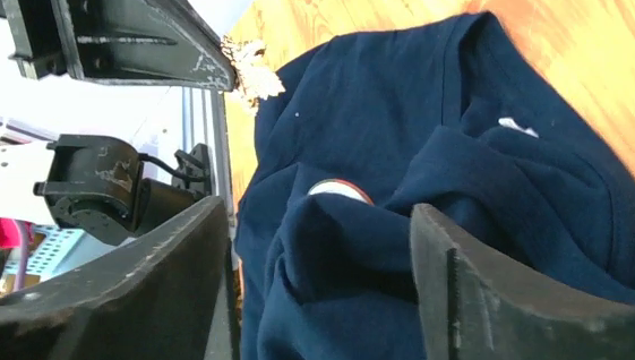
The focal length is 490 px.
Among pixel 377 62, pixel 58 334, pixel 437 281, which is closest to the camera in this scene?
pixel 58 334

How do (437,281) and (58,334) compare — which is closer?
(58,334)

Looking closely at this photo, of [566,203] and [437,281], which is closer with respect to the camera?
[437,281]

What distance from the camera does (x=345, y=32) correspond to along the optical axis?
44.0 centimetres

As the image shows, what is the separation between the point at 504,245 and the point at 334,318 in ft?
0.263

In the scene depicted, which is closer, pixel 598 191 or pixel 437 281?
pixel 437 281

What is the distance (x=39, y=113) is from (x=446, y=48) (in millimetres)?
674

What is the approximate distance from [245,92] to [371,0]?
22.5 cm

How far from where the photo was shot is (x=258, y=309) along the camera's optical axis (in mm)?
390

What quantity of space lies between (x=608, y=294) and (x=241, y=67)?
7.67 inches

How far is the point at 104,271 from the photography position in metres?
0.092

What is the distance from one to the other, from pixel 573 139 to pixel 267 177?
0.229 m

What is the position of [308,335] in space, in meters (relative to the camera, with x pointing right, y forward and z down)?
(-0.003, 0.183, 0.057)

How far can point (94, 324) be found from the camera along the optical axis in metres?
0.076

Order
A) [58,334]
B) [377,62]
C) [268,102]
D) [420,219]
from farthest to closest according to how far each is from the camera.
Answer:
[268,102] > [377,62] > [420,219] > [58,334]

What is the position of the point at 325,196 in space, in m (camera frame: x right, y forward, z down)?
(0.004, 0.199, 0.006)

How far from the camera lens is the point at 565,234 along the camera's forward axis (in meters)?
0.203

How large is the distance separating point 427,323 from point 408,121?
221 mm

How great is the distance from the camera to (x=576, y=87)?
9.83 inches

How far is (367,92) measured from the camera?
0.371m

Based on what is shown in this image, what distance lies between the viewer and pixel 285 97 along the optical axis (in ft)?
1.436

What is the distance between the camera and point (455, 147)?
0.207 metres

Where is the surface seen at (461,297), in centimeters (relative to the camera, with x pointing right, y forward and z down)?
(2.8, 9.4, 2.3)
